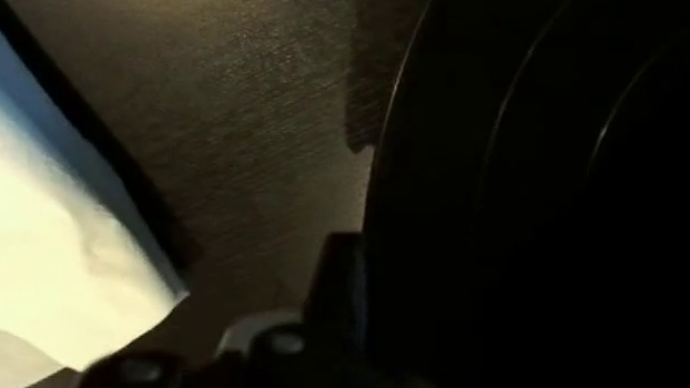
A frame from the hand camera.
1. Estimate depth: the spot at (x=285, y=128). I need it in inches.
The spot at (x=285, y=128) sits about 17 inches away.
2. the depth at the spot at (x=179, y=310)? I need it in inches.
Roughly 20 inches.
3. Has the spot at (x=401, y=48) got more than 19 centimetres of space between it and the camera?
Yes
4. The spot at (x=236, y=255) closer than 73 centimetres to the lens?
Yes
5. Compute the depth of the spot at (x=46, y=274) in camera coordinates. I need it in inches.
It's 17 inches away.
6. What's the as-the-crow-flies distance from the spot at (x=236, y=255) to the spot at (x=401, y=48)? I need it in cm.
It's about 16 centimetres.
